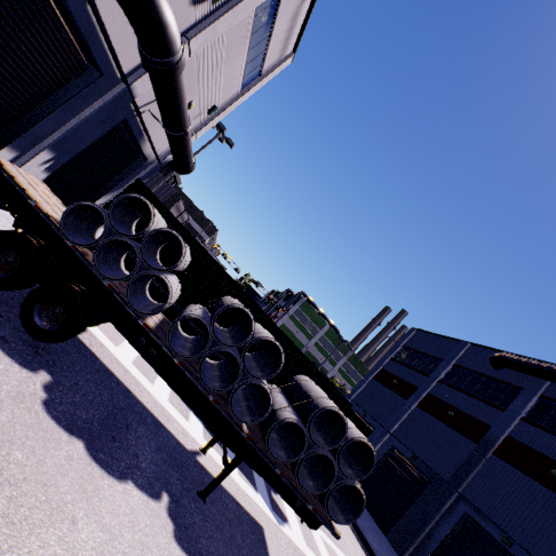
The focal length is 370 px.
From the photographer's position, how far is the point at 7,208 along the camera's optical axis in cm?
695

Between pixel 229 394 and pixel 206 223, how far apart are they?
72.6 m

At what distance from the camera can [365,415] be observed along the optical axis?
34.3 m

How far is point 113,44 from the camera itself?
928 centimetres

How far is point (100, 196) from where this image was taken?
17315 mm

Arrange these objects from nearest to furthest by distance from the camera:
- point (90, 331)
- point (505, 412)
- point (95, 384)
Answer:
point (95, 384) < point (90, 331) < point (505, 412)

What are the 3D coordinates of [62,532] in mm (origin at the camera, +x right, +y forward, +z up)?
(-2362, 4158, -2750)

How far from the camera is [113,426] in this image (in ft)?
22.0

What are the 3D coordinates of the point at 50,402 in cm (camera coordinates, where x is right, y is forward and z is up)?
(-347, 565, -186)

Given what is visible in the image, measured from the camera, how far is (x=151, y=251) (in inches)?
313

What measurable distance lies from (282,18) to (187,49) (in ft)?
21.2

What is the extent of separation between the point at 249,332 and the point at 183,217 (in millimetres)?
47456

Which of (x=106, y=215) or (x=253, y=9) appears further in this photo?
(x=253, y=9)

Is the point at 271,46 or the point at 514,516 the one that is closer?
the point at 271,46

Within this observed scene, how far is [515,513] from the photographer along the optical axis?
1956cm

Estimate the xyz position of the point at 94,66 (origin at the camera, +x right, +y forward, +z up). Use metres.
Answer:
(-5.22, 9.80, 6.01)

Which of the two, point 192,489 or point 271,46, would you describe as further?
point 271,46

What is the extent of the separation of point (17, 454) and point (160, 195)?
38210 mm

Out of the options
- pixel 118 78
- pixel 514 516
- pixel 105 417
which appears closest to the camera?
pixel 105 417

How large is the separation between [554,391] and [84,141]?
28046 millimetres

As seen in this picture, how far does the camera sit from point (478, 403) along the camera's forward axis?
86.5 ft

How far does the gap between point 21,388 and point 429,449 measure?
27284 millimetres

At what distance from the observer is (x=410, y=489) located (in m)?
25.6
